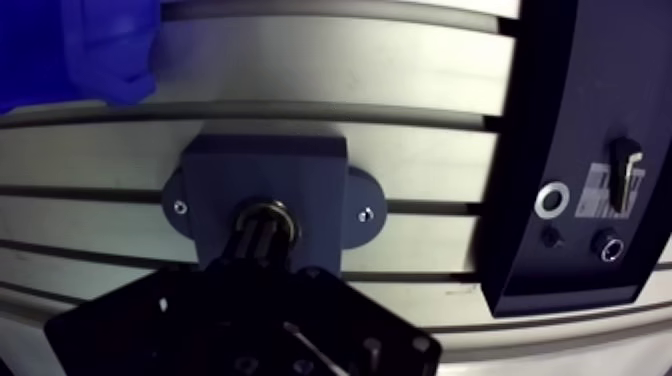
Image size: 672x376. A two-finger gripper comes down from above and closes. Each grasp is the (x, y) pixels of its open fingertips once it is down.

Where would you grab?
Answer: [[573, 249], [633, 234]]

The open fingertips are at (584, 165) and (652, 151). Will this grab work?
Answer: Yes

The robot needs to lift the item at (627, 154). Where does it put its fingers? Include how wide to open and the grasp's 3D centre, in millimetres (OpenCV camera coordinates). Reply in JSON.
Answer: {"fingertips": [[589, 156], [644, 185]], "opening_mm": 57, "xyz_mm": [168, -16, 177]}

